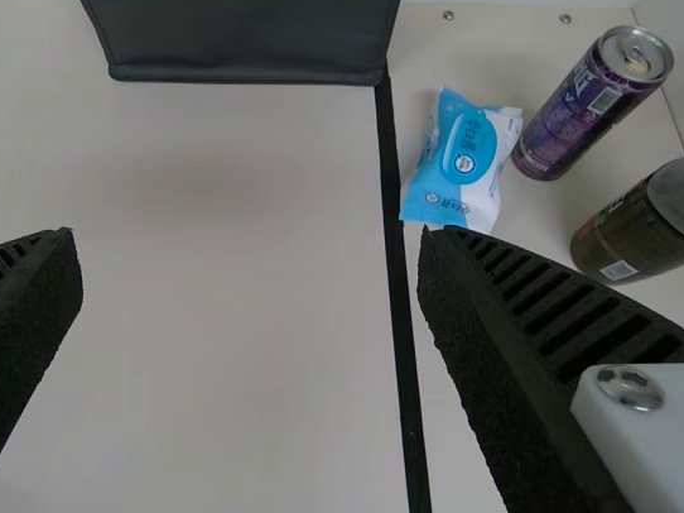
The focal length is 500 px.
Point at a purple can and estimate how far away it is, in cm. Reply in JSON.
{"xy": [627, 63], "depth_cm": 36.9}
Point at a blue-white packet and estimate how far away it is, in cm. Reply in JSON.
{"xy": [470, 140], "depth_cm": 44.9}
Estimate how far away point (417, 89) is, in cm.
54.5
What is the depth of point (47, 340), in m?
0.098
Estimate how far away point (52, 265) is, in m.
0.100
